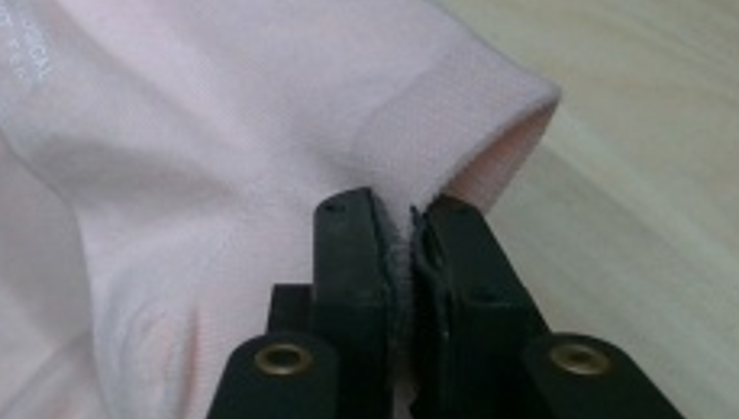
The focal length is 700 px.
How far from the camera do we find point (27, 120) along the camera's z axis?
10.5 cm

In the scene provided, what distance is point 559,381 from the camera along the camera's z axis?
0.068 meters

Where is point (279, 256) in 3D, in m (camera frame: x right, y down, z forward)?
(-0.013, 0.007, 0.097)

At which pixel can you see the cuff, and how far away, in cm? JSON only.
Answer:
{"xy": [466, 124], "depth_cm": 9.5}

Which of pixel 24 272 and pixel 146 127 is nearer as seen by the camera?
pixel 146 127

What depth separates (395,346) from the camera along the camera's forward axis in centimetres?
8.5

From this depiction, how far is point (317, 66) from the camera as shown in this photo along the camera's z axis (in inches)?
3.97

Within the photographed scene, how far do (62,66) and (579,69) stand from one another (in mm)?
155

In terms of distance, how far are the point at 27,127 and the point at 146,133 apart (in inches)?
0.80

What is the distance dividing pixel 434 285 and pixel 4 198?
0.181 m

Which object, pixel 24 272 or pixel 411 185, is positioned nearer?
pixel 411 185

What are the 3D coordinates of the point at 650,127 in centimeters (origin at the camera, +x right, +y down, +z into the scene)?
(8.0, -2.4, 20.5)

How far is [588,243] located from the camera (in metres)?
0.194

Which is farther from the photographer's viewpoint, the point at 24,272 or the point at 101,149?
the point at 24,272

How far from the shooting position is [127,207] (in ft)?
0.348

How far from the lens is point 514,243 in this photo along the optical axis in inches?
7.71

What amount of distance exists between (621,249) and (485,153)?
0.109 metres

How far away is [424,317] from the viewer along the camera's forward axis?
0.274 ft
